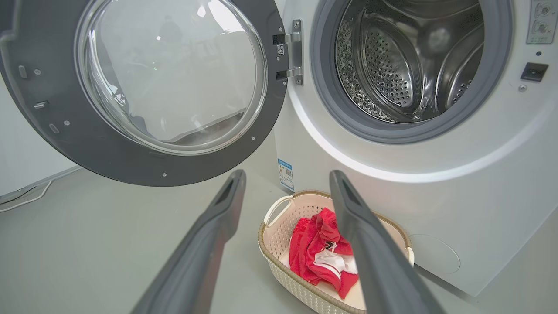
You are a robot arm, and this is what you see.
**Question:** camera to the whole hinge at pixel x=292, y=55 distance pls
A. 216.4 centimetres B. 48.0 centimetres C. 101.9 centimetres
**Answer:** B.

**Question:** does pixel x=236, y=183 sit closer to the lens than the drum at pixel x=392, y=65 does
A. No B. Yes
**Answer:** B.

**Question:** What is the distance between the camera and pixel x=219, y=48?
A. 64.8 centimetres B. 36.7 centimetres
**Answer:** B.

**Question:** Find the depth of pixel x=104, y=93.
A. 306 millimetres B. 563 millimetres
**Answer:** A.

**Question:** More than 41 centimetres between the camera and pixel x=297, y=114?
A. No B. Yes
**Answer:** B.

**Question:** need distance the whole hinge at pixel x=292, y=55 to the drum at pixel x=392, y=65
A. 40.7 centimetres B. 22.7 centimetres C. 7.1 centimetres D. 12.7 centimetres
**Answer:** A.

